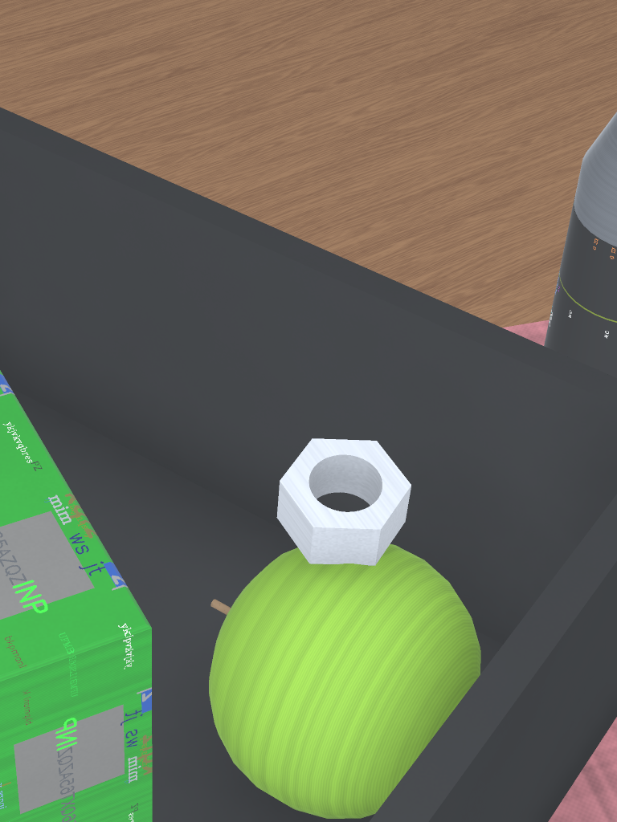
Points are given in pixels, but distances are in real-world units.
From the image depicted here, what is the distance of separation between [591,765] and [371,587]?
11.4 centimetres

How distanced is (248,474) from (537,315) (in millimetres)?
1254

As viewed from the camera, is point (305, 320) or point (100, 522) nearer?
point (305, 320)

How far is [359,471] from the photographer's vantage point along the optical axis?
470mm

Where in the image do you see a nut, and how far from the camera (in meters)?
(349, 475), 0.472 meters

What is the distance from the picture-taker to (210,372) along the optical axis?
1.822 feet

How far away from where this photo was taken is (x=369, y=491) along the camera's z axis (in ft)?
1.550

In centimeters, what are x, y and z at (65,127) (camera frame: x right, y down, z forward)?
(-29.8, -34.9, 201.2)

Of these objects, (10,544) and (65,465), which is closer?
(10,544)

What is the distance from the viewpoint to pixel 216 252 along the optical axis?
0.521 metres

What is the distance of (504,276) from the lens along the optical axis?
72.47 inches

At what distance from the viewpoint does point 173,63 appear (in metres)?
2.143

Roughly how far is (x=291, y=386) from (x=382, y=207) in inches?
55.61

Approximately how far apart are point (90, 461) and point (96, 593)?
281 mm

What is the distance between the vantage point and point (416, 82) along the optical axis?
84.46 inches

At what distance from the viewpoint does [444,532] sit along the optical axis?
53.3cm

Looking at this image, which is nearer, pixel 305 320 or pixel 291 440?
pixel 305 320

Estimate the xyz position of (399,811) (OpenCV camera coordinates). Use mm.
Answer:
(20, 87, 357)
